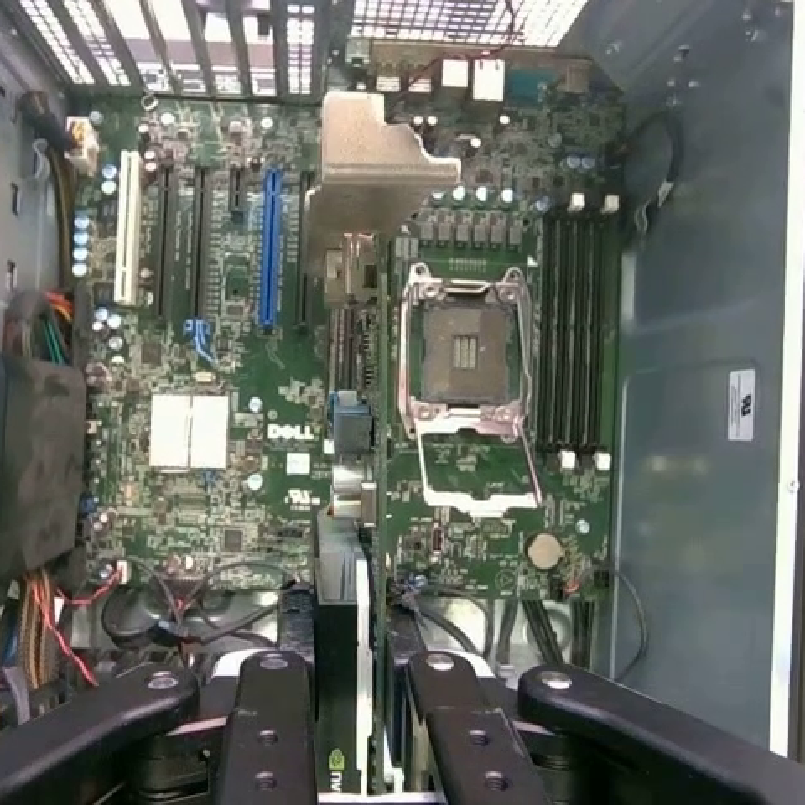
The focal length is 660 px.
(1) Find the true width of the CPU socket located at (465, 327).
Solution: 7.8 centimeters.
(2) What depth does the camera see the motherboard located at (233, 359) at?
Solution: 38.4 centimeters.
